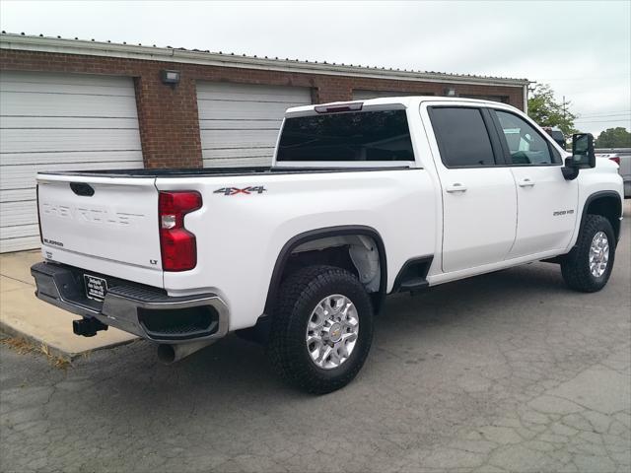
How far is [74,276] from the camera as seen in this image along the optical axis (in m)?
4.11

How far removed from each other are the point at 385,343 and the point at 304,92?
891cm

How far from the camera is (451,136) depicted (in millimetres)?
5199

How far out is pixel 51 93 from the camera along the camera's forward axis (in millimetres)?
9570

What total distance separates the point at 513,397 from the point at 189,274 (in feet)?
7.38

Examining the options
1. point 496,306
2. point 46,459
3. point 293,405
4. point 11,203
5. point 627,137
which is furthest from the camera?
point 627,137

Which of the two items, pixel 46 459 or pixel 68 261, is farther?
pixel 68 261

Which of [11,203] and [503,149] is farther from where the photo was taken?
[11,203]

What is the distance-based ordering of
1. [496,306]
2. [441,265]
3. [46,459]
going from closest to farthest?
[46,459]
[441,265]
[496,306]

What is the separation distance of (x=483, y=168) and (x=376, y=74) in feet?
31.1

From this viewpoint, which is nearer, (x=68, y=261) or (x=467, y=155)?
(x=68, y=261)

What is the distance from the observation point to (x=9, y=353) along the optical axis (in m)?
5.23

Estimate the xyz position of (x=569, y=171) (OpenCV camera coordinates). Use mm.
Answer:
(2475, -630, 6059)

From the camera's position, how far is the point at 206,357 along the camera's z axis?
4.98 meters

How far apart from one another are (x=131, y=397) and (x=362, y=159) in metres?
2.62

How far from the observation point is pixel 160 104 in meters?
10.6

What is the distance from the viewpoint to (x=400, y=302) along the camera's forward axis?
662 cm

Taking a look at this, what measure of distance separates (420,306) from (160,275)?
357cm

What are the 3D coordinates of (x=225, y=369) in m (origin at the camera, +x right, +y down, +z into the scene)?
(-0.69, 1.01, 4.72)

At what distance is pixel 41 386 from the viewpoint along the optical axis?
14.7 ft

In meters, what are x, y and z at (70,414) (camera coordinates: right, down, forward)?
(-1.58, 1.14, 4.00)

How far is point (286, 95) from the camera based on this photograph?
12852 millimetres

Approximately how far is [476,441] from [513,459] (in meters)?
0.24
